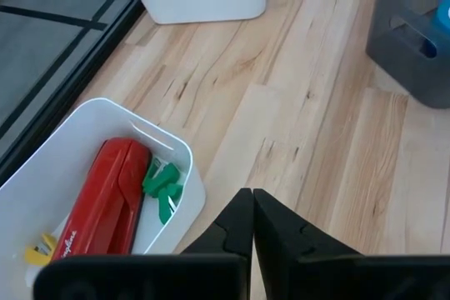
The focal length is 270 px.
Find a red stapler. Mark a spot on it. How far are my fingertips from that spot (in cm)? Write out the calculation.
Where the fingertips would meet: pixel (253, 200), depth ≈ 11.0 cm
Red stapler: pixel (97, 233), depth ≈ 22.4 cm
Forward = object depth - fingertip depth = 22.4 - 11.0 = 11.4 cm
Right of the fingertips ≈ -11.9 cm
Down from the fingertips ≈ 4.8 cm
Distance = √(forward² + right² + down²) = √(11.4² + (-11.9)² + 4.8²) = 17.2 cm
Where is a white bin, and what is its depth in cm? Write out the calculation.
Location: (170, 12)
Edge pixels: (148, 12), (262, 12)
Size in the image = 262 - 148 = 114 px
True size ≈ 16.9 cm
Distance from the camera = focal length × true size / size in the image = 270 × 16.9 / 114 = 40.0 cm
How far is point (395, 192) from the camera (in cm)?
24.8
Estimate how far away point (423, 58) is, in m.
0.251
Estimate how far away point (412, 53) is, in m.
0.260
